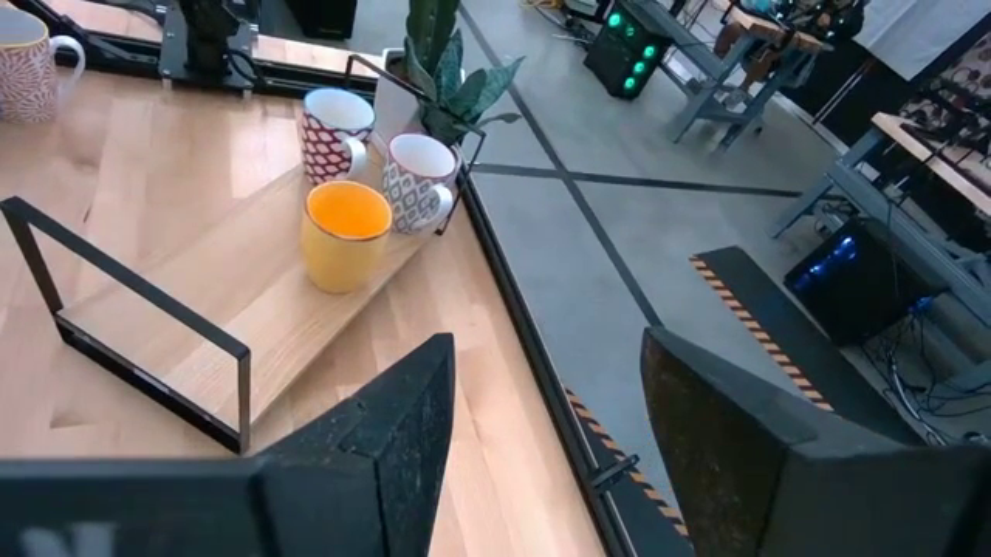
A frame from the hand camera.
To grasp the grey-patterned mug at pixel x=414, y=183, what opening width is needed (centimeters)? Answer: Roughly 7.5cm.
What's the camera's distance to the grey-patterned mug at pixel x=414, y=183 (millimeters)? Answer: Roughly 574mm.
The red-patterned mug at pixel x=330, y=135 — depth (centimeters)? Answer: Roughly 57.2cm.
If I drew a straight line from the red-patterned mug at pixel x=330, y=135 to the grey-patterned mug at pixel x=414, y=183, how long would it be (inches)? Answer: Roughly 4.3in.
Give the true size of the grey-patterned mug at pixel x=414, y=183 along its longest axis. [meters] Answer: Roughly 0.115m.
